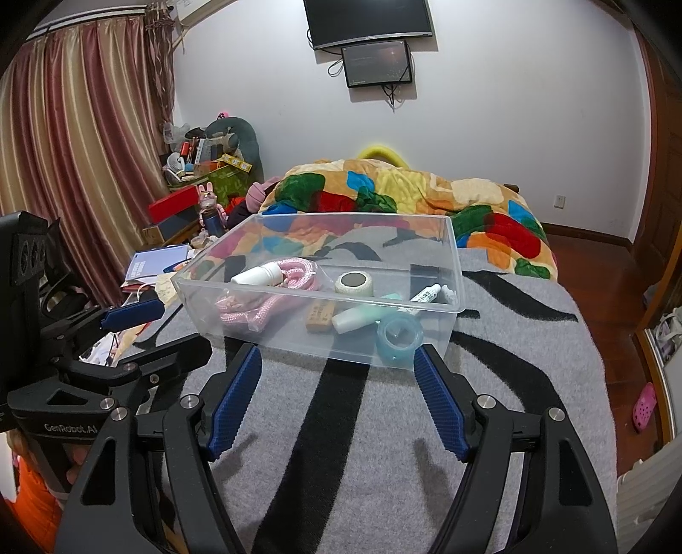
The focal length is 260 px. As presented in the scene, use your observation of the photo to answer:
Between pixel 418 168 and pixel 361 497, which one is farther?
pixel 418 168

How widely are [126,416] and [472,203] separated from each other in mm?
839

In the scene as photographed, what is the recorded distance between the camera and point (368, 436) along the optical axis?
15.8cm

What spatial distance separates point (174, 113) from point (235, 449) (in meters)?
2.525

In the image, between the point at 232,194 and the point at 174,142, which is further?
the point at 174,142

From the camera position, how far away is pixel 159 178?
1.530m

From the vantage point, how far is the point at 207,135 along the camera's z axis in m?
1.638

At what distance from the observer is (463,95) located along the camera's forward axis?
1.136m

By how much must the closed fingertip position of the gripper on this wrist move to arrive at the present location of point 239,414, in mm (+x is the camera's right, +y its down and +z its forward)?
(-36, 12, -45)

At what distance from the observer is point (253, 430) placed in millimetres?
169

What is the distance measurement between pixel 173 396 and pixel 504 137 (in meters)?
1.870

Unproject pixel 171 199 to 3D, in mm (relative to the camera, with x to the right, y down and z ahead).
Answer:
(-801, -414, 1068)

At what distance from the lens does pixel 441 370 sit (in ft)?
0.304

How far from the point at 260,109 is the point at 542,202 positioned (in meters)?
2.109

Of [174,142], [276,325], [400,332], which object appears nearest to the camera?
[400,332]

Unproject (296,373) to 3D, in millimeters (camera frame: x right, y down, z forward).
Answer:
(-33, 76, 213)

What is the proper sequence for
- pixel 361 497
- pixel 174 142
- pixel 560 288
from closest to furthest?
pixel 361 497 < pixel 560 288 < pixel 174 142

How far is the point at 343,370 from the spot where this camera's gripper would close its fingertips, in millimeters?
89

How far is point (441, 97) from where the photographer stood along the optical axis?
1.196 m

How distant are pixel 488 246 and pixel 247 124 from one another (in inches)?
70.92

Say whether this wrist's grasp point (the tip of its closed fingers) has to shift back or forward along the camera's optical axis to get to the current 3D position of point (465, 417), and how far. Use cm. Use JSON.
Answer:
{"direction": "back", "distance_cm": 6.2}

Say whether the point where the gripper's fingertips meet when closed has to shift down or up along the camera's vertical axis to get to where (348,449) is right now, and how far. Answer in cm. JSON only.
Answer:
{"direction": "down", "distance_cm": 7.5}

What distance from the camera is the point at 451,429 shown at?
70mm

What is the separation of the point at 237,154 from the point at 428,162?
1318 mm

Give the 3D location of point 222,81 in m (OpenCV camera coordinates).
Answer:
(-0.867, -1.558, 1.441)

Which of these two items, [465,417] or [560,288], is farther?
[560,288]

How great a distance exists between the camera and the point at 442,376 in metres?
0.089
